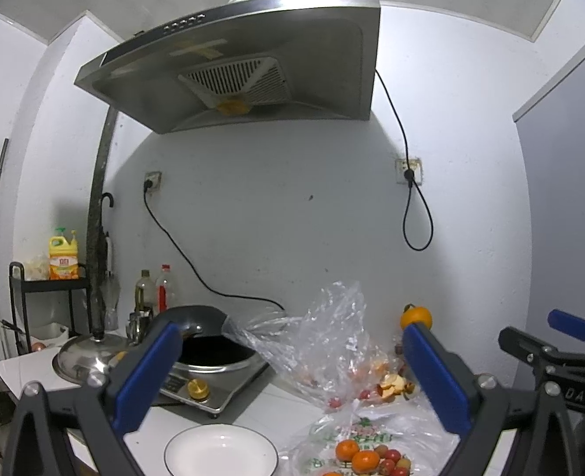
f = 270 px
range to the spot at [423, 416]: 35.9cm
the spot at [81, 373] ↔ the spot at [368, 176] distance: 105.9cm
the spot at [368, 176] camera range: 86.7cm
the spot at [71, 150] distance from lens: 94.4cm
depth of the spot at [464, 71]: 81.8cm
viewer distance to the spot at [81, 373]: 47.9cm
